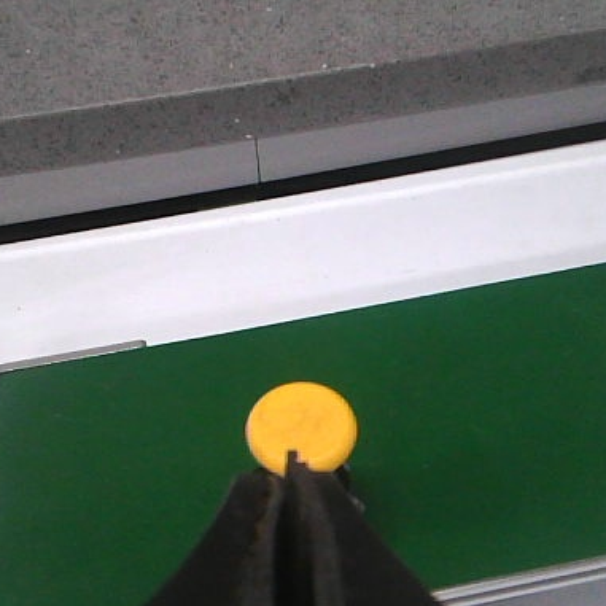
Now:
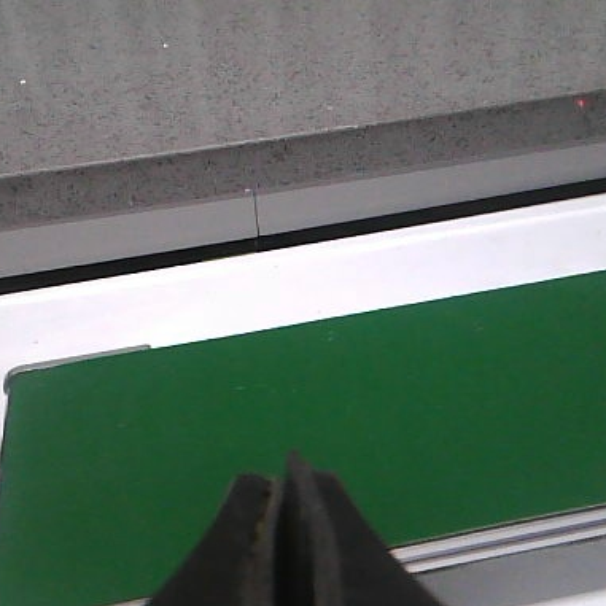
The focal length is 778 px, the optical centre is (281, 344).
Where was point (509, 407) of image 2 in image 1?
[541, 426]
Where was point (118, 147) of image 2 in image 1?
[102, 87]
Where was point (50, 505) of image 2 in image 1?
[41, 537]
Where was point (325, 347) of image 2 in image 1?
[338, 345]
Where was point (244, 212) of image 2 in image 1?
[244, 157]
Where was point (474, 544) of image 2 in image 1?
[501, 591]
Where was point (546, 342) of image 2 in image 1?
[582, 344]
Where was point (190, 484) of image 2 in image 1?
[192, 514]
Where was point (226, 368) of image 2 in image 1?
[229, 370]
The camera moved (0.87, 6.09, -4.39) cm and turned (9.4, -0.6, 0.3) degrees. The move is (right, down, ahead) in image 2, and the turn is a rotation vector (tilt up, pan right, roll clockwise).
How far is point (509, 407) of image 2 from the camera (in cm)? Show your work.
Same point in image 1: (541, 426)
Lens distortion: small
Corrected for the turn = (541, 426) rotated by (-9.4, 0.6, -0.3) degrees = (559, 558)
Shift in y = 558 - 407 = 151 px
Pixels from centre = 558 - 344 = 214 px
Depth = (focal length * move down - pixels from centre * move ahead) / shift = (778 * 6.09 - 214 * (-4.39)) / 151 = (4738.02 - (-939.46)) / 151 = 5677.48 / 151 = 37.6 cm
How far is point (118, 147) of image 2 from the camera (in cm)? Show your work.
Same point in image 1: (102, 87)
Lens distortion: small
Corrected for the turn = (102, 87) rotated by (-9.4, 0.6, -0.3) degrees = (116, 224)
Shift in y = 224 - 147 = 77 px
Pixels from centre = 224 - 344 = -120 px
Depth = (focal length * move down - pixels from centre * move ahead) / shift = (778 * 6.09 - (-120) * (-4.39)) / 77 = (4738.02 - 526.8) / 77 = 4211.22 / 77 = 54.7 cm
